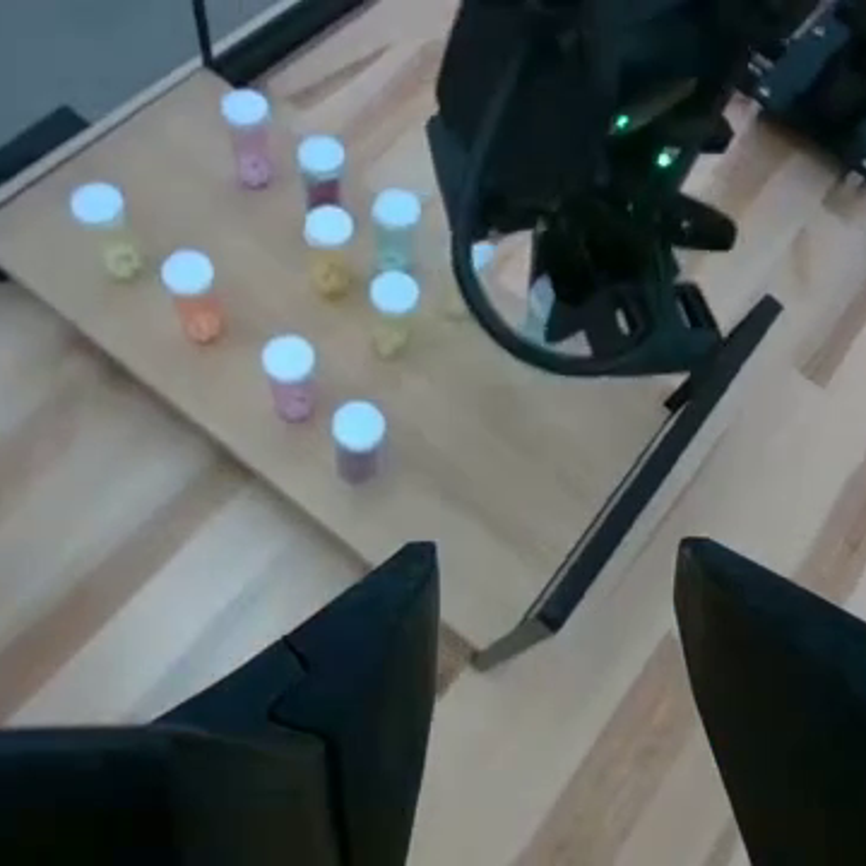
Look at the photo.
In this image, the wide white cap at 359,417 sits on the gripper's left.
The axial distance from the jaws to the pink bottle at 246,107 is 40.2 cm.
In the gripper's forward direction, the gap from the tips to the wide white cap at 359,417 measures 28.4 cm.
In the end effector frame, the vertical misalignment between the approach axis and the pink bottle at 246,107 is 8.4 cm up.
